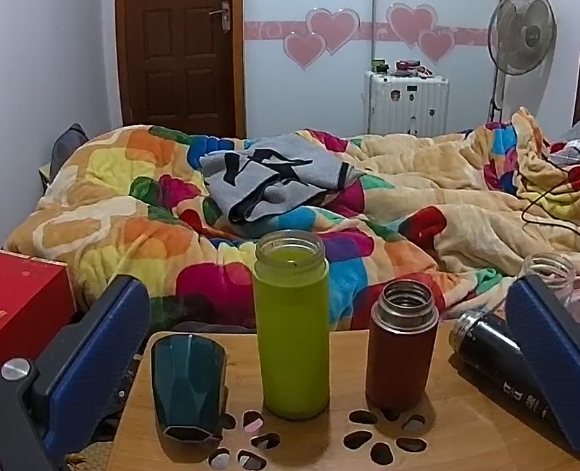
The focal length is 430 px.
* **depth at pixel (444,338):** 47.8 cm
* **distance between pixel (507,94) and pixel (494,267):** 185.0 cm
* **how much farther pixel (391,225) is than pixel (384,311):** 49.5 cm
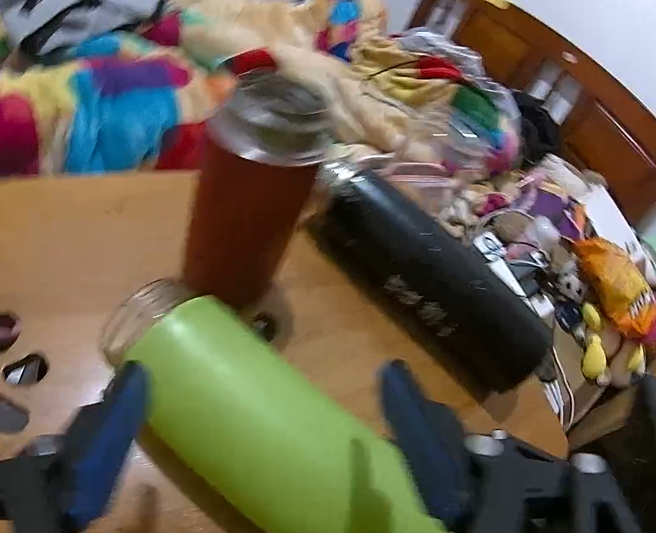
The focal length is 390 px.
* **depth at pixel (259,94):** 15.6 cm
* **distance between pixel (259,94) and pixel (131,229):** 14.0 cm
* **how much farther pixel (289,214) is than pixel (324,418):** 4.2 cm
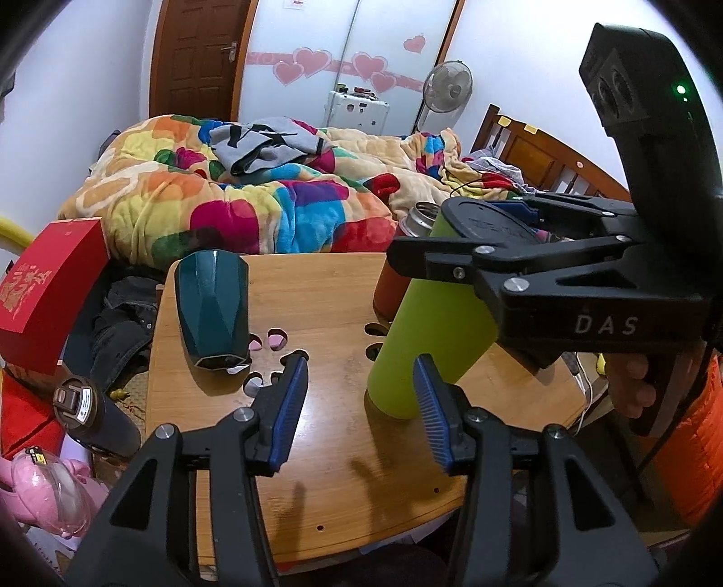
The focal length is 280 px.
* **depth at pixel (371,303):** 32.4 cm
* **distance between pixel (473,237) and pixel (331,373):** 18.3 cm
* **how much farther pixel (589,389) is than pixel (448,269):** 45.4 cm
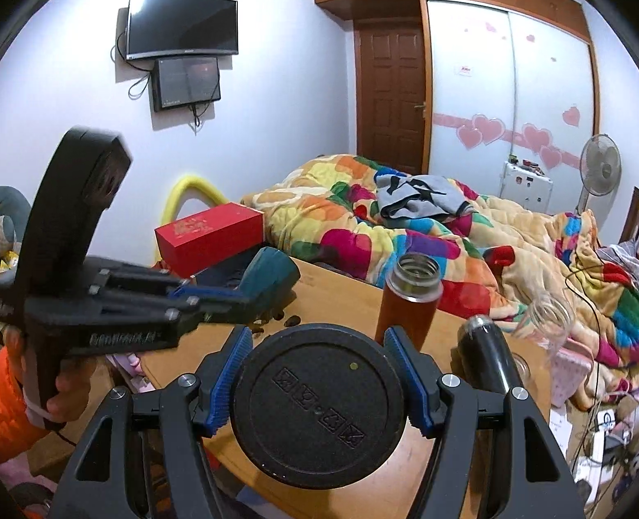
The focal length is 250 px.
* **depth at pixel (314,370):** 8.3 cm
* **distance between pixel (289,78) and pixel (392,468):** 223.0 cm
